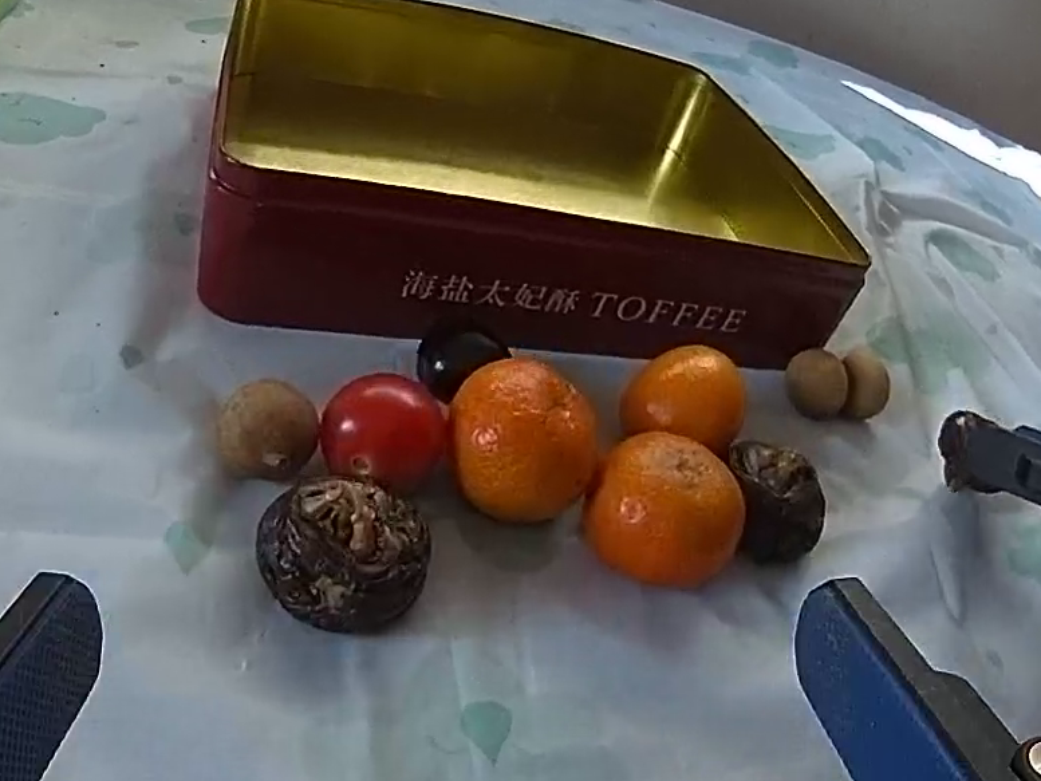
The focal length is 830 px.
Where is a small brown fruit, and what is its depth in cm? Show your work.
Location: (268, 421)
Edge pixels: (216, 430), (318, 430)
Size in the image = 318 - 216 = 102 px
True size ≈ 2.4 cm
Distance = focal length × true size / size in the image = 830 × 2.4 / 102 = 19.5 cm
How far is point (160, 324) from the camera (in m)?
0.229
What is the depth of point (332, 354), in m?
0.241
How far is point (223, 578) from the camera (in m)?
0.175
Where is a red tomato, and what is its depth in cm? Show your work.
Location: (387, 433)
Edge pixels: (323, 412), (445, 449)
Size in the image = √((445 - 323)² + (449 - 412)²) = 127 px
True size ≈ 3.1 cm
Distance = focal length × true size / size in the image = 830 × 3.1 / 127 = 20.3 cm
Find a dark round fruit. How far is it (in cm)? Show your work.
Location: (343, 547)
Edge pixels: (256, 538), (427, 572)
Size in the image = √((427 - 256)² + (572 - 538)²) = 174 px
True size ≈ 3.8 cm
Distance = focal length × true size / size in the image = 830 × 3.8 / 174 = 18.1 cm
